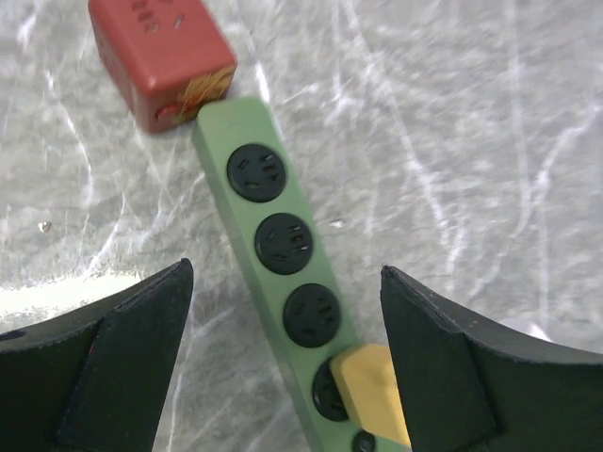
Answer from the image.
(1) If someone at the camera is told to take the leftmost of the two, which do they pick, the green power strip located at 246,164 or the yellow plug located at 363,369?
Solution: the green power strip
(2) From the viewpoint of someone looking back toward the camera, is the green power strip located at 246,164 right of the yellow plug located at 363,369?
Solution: yes
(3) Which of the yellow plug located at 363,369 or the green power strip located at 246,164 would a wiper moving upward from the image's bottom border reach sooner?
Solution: the yellow plug
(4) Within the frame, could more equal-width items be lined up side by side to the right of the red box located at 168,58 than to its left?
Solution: yes
